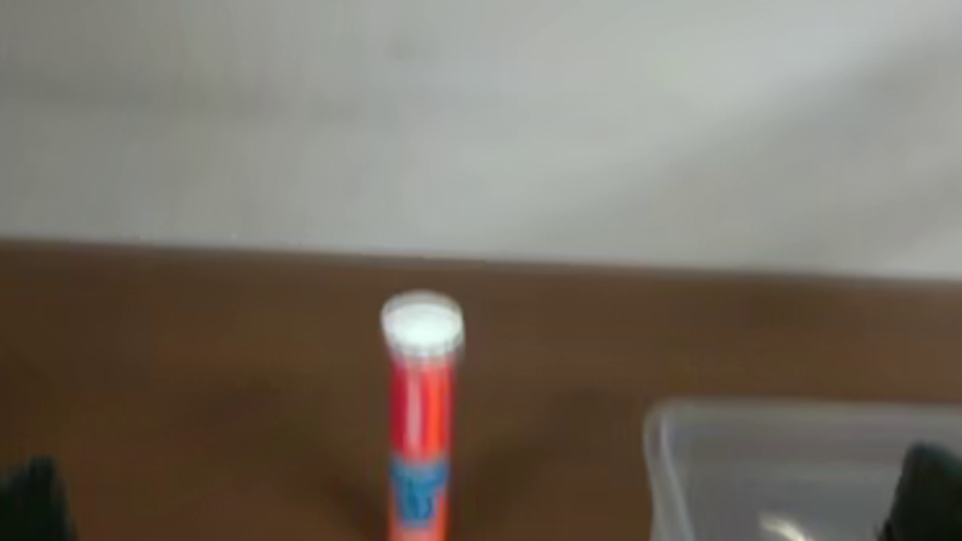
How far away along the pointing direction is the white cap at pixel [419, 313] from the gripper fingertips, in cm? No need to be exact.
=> Close to 23 centimetres.
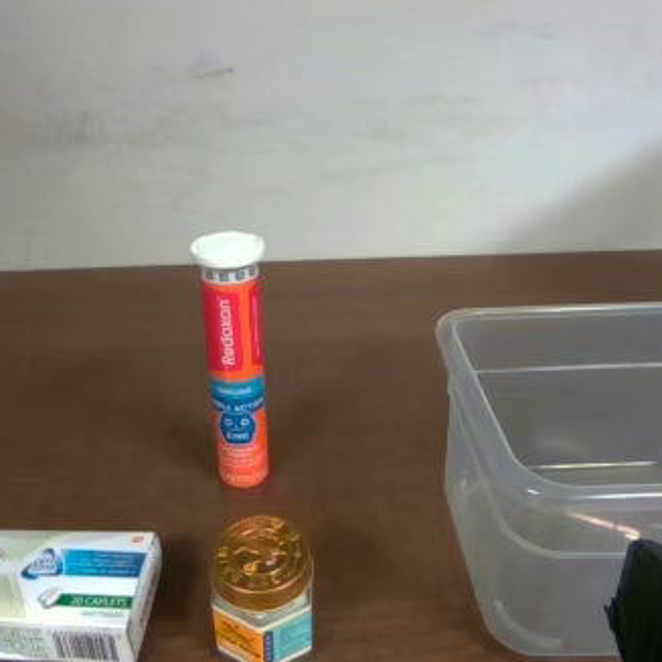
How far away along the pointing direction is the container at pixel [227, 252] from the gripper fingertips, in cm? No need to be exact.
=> Close to 21 centimetres.
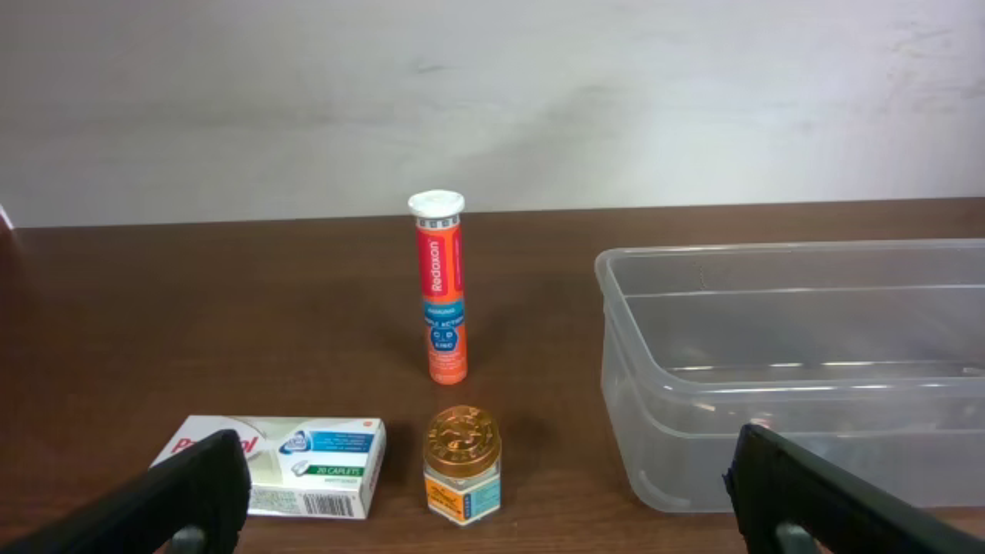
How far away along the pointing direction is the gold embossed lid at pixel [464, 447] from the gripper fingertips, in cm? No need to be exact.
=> Close to 11 centimetres.
